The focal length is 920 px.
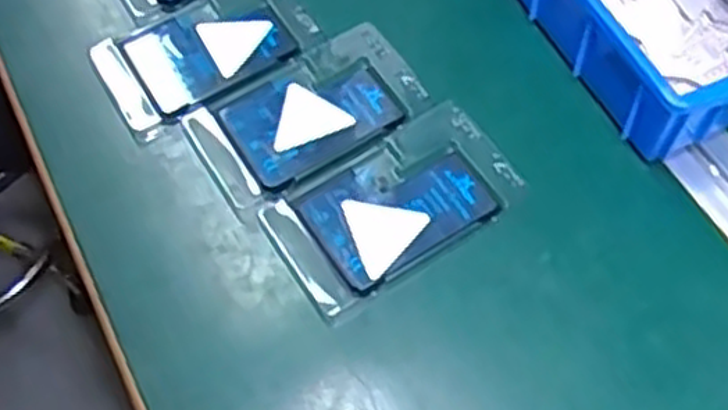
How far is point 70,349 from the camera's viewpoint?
123.2 cm

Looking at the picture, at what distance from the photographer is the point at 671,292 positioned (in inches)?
18.34

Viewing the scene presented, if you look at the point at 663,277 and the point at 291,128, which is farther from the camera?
the point at 291,128

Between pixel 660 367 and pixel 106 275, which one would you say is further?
pixel 106 275

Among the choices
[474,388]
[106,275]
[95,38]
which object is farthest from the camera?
[95,38]

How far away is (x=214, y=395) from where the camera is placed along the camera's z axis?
44.5cm

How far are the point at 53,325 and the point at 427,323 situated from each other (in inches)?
35.13

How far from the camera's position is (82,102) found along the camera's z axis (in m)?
0.539

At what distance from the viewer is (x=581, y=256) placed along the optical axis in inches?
18.65

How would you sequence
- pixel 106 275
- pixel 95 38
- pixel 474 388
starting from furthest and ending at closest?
pixel 95 38 → pixel 106 275 → pixel 474 388

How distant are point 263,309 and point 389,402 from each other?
0.265 ft

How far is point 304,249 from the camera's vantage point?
480mm

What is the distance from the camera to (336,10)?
550 millimetres

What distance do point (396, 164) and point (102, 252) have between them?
166mm

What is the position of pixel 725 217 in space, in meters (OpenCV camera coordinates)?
(0.189, 0.006, 0.488)

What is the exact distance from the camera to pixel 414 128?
1.664ft

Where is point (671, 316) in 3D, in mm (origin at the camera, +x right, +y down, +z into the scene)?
(150, 54, 458)

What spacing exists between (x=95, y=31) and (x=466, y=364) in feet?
0.985

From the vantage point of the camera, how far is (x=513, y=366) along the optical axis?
0.446 meters

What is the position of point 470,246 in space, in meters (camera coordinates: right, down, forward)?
(0.054, 0.021, 0.476)

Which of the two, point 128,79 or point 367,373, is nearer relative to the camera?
point 367,373

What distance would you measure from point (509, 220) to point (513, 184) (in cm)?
2.0

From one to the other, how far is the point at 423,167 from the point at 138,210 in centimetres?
15.7
